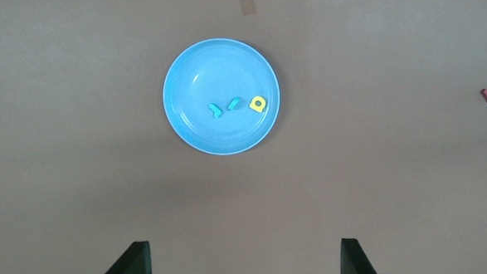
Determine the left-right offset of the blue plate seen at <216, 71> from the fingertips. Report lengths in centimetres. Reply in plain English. To line the gripper up with the blue plate seen at <216, 71>, it needs to move 7.9 centimetres to the left.
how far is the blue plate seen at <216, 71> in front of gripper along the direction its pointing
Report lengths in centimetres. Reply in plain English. The approach-axis offset between the TCP and the blue plate seen at <216, 71> is 40.4 centimetres.
